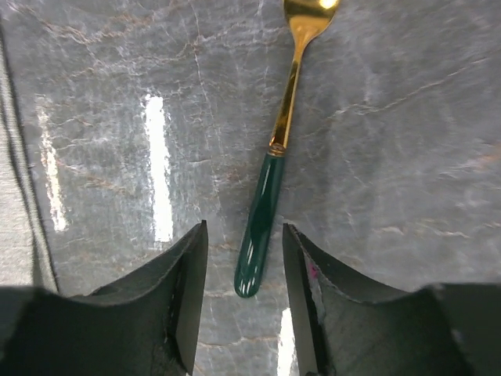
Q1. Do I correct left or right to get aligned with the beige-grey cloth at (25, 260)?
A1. left

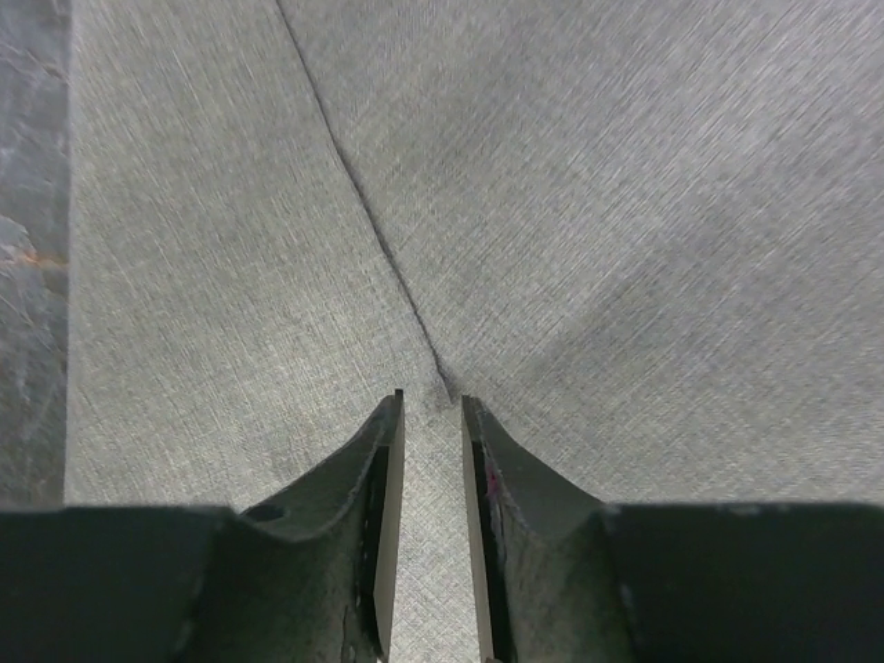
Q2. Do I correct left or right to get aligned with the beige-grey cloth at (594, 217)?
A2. right

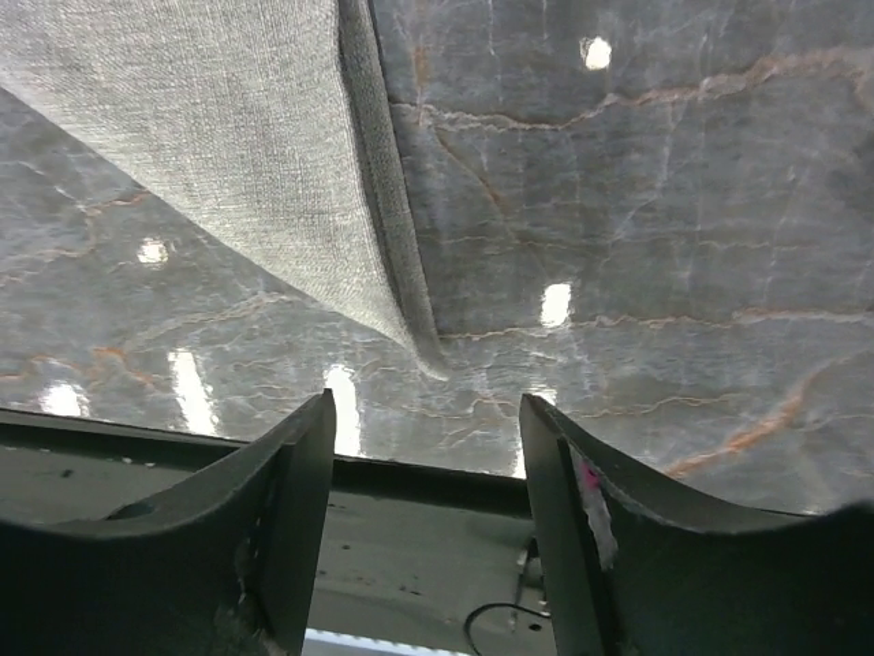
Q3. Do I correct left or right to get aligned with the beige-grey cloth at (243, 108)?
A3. left

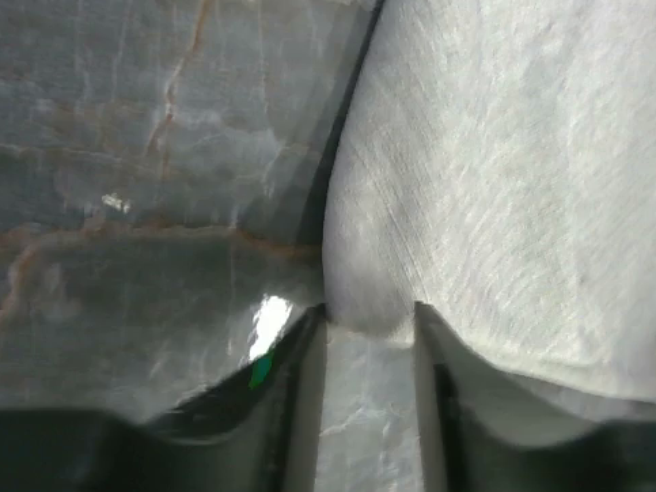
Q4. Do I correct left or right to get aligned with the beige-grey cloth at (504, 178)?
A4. right

